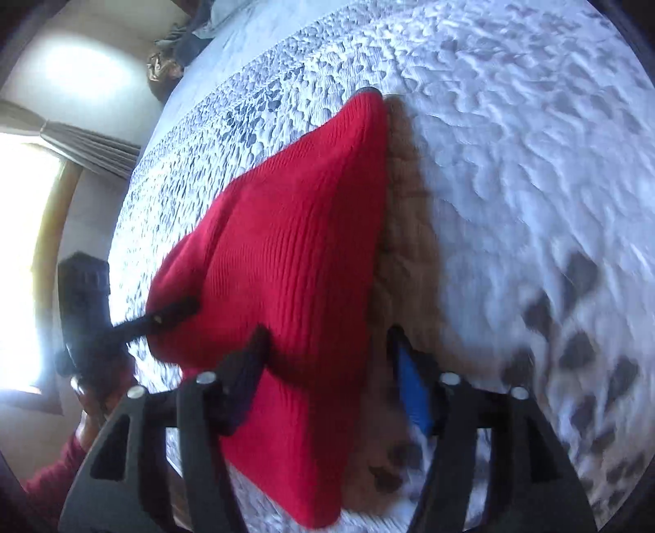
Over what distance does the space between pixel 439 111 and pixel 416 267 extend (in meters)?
0.114

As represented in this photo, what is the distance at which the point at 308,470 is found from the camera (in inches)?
4.10

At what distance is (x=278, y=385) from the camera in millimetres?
116

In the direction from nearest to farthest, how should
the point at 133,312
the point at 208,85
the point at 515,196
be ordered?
the point at 515,196 < the point at 133,312 < the point at 208,85

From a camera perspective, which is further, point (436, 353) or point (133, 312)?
point (133, 312)

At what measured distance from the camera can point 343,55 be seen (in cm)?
22.7

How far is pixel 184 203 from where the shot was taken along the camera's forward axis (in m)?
0.390

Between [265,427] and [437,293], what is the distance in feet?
0.410

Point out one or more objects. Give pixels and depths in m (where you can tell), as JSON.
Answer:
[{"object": "bedspread", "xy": [532, 163], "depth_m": 0.099}, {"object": "garment", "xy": [295, 262], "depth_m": 0.117}, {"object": "curtain", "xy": [92, 149]}]

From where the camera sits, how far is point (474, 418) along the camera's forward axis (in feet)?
0.193

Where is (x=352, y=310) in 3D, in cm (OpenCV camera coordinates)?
(1.2, 2.1, 12.4)

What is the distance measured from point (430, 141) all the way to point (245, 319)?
6.48 inches

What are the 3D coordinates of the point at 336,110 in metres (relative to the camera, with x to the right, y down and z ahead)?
(0.008, -0.153, 0.208)

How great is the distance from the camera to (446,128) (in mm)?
135

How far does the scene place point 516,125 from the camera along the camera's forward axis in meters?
0.105

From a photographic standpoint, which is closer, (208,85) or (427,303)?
(427,303)

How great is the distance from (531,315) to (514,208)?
57 millimetres

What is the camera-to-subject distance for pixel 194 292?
7.15 inches
